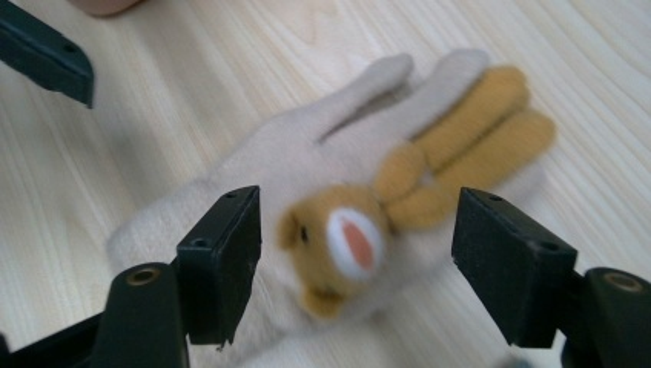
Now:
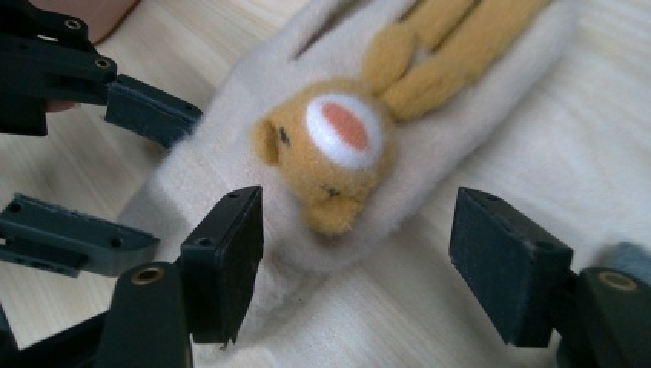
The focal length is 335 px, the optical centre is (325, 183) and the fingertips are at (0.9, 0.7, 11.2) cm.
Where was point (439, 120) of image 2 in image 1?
[422, 234]
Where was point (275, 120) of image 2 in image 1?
[299, 217]
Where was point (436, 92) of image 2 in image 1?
[430, 220]
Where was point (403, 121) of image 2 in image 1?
[397, 232]
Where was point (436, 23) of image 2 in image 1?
[442, 151]
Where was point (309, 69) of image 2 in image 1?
[331, 160]
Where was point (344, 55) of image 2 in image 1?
[363, 156]
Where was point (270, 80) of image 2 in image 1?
[295, 157]
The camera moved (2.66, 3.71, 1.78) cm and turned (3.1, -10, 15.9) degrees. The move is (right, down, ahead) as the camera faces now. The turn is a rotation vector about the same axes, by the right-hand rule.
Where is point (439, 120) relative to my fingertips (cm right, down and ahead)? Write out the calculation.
Match in image 1: (422, 234)
Lens distortion: small
Without the rotation = (422, 234) rotated by (-3.1, 10, -15.9) degrees = (504, 217)
Shift in y = 217 - 120 = 97 px
Pixels from centre = 217 - 183 = 34 px
Depth = (focal length * move down - pixels from centre * move ahead) / shift = (335 * 3.71 - 34 * 1.78) / 97 = (1242.85 - 60.52) / 97 = 1182.33 / 97 = 12.2 cm
Right of the camera = (x - centre x) * depth / focal length = (439 - 325) * 12.2 / 335 = 4.2 cm
Down from the camera = (y - centre y) * depth / focal length = (120 - 183) * 12.2 / 335 = -2.3 cm
Offset = (right, down, depth) - fingertips = (4.2, -2.3, 12.2) - (0.9, 0.7, 11.2) = (3.3, -3.0, 1.0) cm
Would the fingertips close on that exact spot? no
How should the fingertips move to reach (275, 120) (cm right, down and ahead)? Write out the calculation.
Match in image 1: (299, 217)
Lens distortion: small
Without the rotation = (299, 217) rotated by (-3.1, 10, -15.9) degrees = (370, 233)
Shift in y = 233 - 120 = 113 px
Pixels from centre = 233 - 183 = 50 px
Depth = (focal length * move down - pixels from centre * move ahead) / shift = (335 * 3.71 - 50 * 1.78) / 113 = (1242.85 - 89) / 113 = 1153.85 / 113 = 10.2 cm
Right of the camera = (x - centre x) * depth / focal length = (275 - 325) * 10.2 / 335 = -1.5 cm
Down from the camera = (y - centre y) * depth / focal length = (120 - 183) * 10.2 / 335 = -1.9 cm
Offset = (right, down, depth) - fingertips = (-1.5, -1.9, 10.2) - (0.9, 0.7, 11.2) = (-2.4, -2.6, -1.0) cm
Would the fingertips close on that exact spot? no
